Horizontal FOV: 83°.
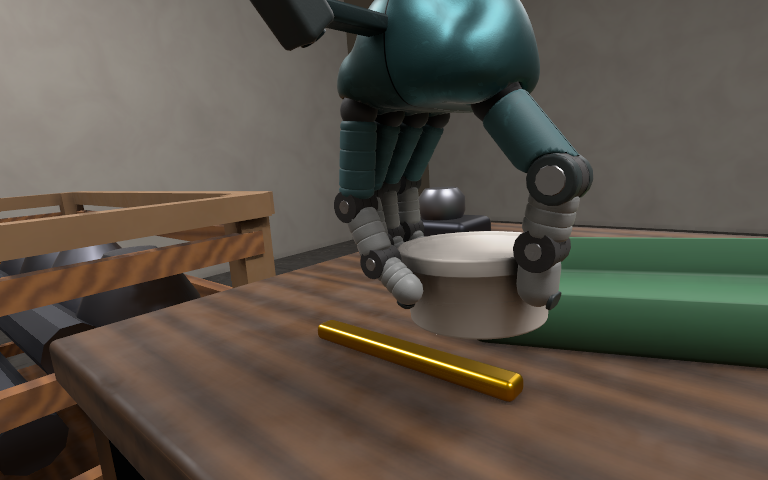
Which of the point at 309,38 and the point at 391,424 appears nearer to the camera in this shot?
the point at 309,38

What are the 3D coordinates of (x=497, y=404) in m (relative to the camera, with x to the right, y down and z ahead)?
(0.076, 0.110, 0.292)

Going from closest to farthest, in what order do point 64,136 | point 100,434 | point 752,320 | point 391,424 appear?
point 391,424
point 752,320
point 100,434
point 64,136

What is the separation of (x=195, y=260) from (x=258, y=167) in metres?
3.37

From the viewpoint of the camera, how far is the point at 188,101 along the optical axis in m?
3.50

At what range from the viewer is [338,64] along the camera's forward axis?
4.66 meters

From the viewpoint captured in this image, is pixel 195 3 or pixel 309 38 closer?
pixel 309 38

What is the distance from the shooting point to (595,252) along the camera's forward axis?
21.78 inches

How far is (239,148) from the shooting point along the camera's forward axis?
3870 mm

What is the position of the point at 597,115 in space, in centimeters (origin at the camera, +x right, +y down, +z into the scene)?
(228.0, -133.0, 464.4)

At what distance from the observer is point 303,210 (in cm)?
445.5

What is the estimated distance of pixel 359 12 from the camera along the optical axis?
174mm

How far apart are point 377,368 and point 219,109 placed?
382.9 centimetres

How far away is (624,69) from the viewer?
4404mm

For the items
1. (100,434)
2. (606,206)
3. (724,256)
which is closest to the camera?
(100,434)

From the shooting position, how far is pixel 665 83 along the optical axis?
4202 millimetres

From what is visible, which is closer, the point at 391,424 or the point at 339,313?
the point at 391,424

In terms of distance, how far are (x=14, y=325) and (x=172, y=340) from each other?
71.4 centimetres

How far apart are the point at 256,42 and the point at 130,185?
5.588 ft

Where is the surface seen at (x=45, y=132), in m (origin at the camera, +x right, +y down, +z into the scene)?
(-2.205, -0.700, 2.833)

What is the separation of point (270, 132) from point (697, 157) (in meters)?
4.06

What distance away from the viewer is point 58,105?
9.427ft

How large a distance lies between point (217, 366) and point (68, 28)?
3517 mm
